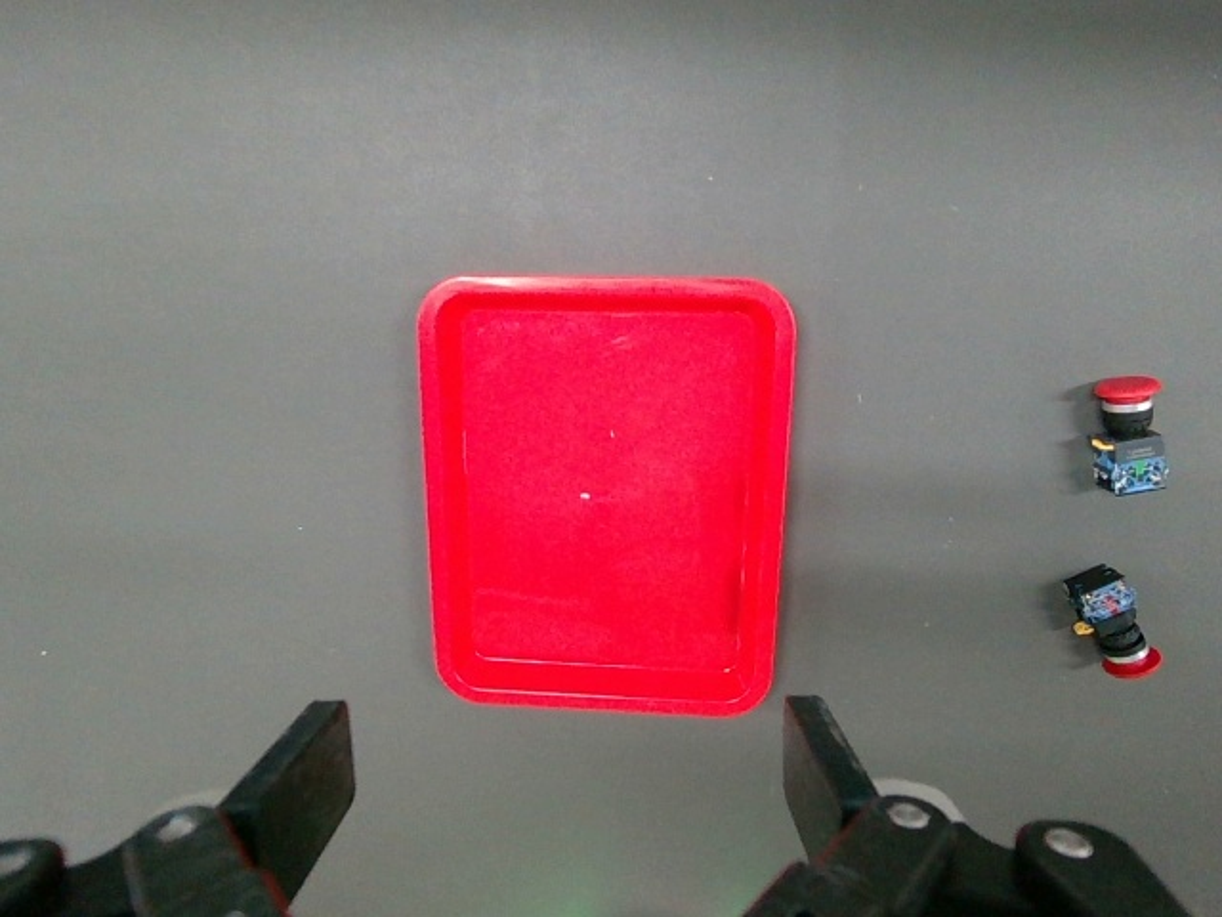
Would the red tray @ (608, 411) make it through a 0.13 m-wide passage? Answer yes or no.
No

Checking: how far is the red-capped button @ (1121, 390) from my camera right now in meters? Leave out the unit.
0.499

